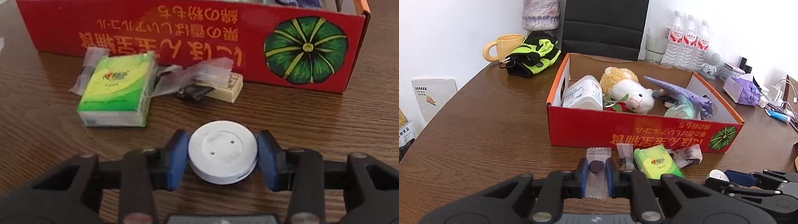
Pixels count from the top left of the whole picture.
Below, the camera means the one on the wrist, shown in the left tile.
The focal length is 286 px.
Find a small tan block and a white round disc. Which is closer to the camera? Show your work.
Small tan block: at (228, 90), depth ≈ 20.4 cm
White round disc: at (223, 151), depth ≈ 13.9 cm
Depths: 13.9 < 20.4
Closer to the camera: white round disc
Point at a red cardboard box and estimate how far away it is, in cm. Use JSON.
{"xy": [184, 31], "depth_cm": 20.8}
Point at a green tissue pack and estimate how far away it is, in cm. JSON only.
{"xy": [119, 96], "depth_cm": 19.0}
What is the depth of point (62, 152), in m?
0.174
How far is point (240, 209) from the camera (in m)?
0.144
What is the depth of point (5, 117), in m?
0.198
